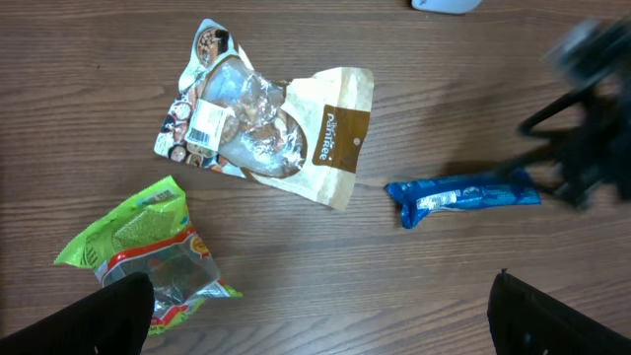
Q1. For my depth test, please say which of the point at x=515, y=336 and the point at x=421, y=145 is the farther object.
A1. The point at x=421, y=145

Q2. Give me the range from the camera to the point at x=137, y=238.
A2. 307 mm

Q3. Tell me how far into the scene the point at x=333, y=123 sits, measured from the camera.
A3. 366 mm

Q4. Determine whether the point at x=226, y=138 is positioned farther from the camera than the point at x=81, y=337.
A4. Yes

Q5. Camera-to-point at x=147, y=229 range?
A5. 314 mm

